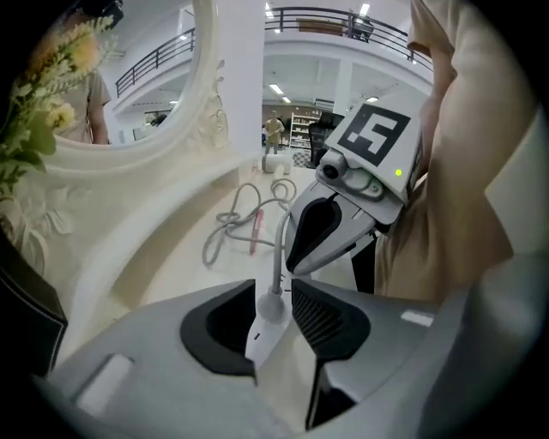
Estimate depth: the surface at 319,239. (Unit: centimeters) It's 12.4 centimeters away.
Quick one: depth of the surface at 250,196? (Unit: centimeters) Its depth is about 35.7 centimeters.
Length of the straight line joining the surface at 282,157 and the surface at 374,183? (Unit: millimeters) Roughly 473 millimeters in a straight line.
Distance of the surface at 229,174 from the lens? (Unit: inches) Somewhere near 14.2 inches.
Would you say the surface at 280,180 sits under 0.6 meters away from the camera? yes
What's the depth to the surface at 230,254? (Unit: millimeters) That's 203 millimeters.
